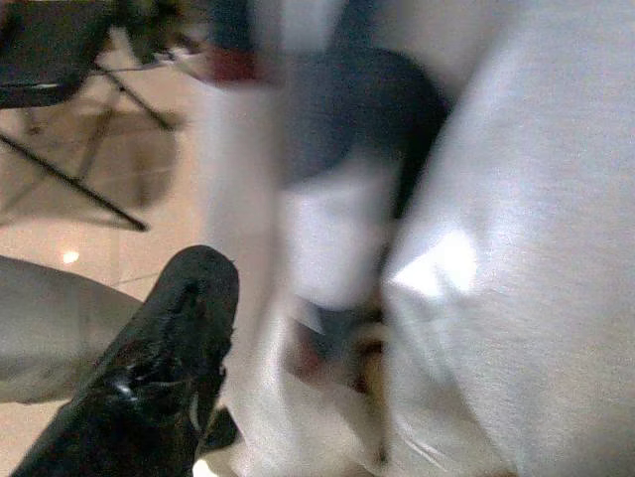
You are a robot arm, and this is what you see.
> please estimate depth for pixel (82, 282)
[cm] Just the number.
34
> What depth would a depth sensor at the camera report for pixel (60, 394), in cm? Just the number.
32
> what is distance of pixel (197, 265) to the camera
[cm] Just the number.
9
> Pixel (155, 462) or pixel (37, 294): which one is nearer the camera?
pixel (155, 462)
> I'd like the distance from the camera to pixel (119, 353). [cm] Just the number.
6
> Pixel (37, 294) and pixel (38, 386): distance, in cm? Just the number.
7
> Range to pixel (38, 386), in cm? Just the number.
30
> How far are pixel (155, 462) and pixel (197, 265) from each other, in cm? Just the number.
4
